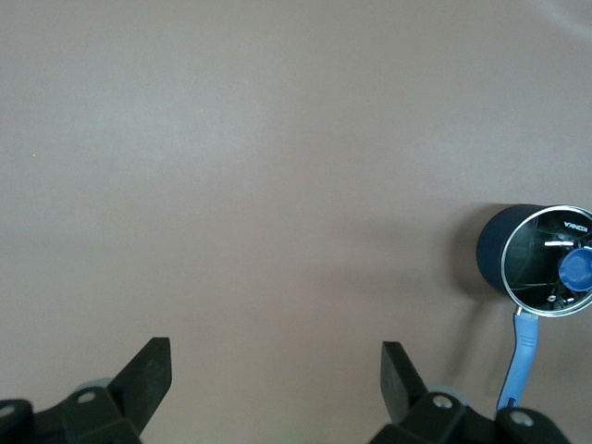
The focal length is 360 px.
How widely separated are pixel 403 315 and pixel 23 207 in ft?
2.224

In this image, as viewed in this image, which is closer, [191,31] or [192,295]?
[191,31]

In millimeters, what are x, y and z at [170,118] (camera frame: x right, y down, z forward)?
(-208, -174, 580)

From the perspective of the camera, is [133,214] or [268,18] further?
[133,214]

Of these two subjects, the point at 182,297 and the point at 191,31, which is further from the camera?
the point at 182,297

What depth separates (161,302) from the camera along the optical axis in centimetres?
62.6

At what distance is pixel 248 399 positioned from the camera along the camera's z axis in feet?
2.150

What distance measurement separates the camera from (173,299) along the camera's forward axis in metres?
0.625

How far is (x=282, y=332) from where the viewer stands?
0.637 m

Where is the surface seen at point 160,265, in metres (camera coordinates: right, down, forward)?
(-0.239, 0.069, 0.616)

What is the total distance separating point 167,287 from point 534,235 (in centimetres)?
63.6

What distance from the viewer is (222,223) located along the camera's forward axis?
607mm

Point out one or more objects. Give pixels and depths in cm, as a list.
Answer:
- pot (536, 263): 60.3 cm

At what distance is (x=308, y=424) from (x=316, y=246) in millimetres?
338

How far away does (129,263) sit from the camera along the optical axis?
0.614 meters

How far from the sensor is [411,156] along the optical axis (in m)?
0.595

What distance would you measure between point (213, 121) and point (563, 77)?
577 mm

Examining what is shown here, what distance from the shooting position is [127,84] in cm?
57.1
